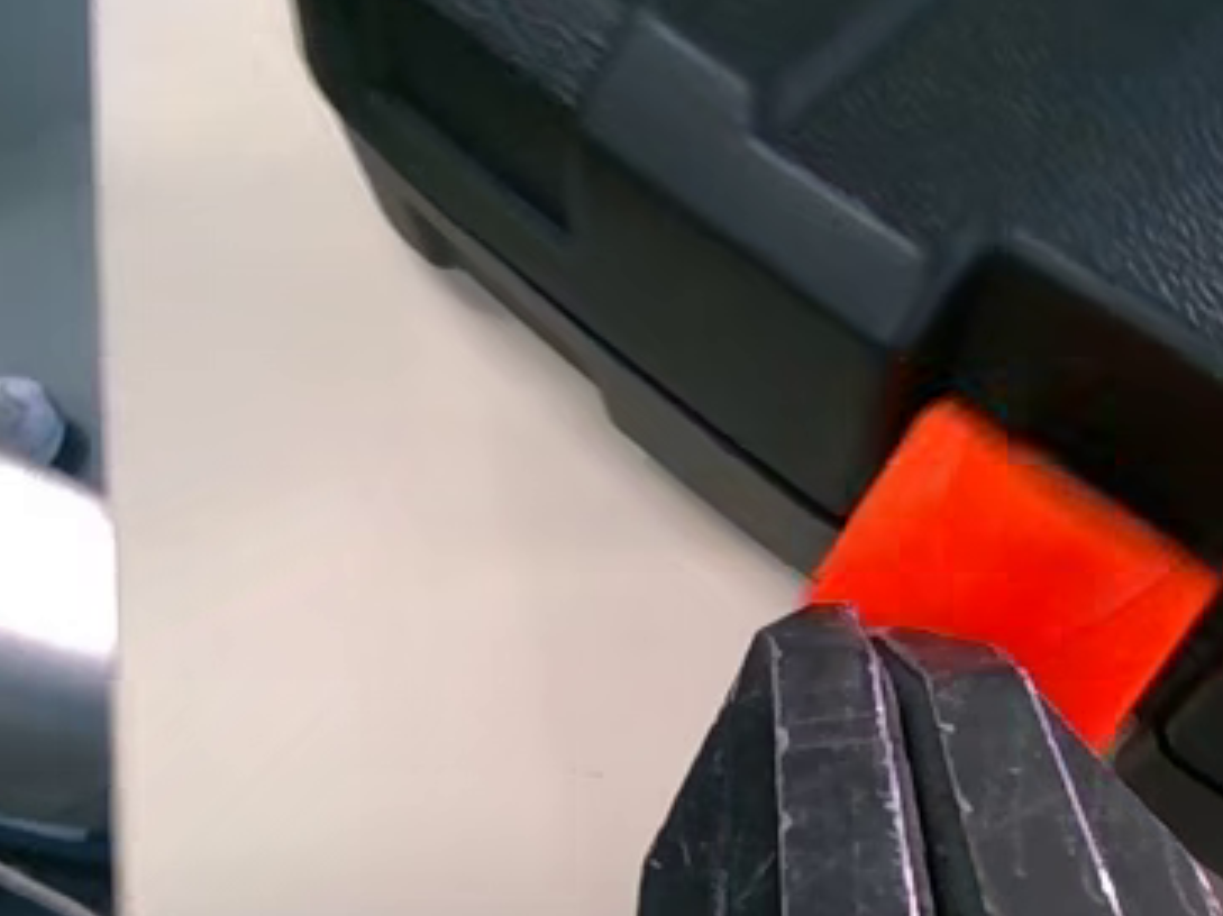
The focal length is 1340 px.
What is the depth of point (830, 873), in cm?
6.5
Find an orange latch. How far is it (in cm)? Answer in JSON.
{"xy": [1025, 560], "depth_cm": 11.6}
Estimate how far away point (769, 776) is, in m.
0.073
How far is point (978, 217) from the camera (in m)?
0.113
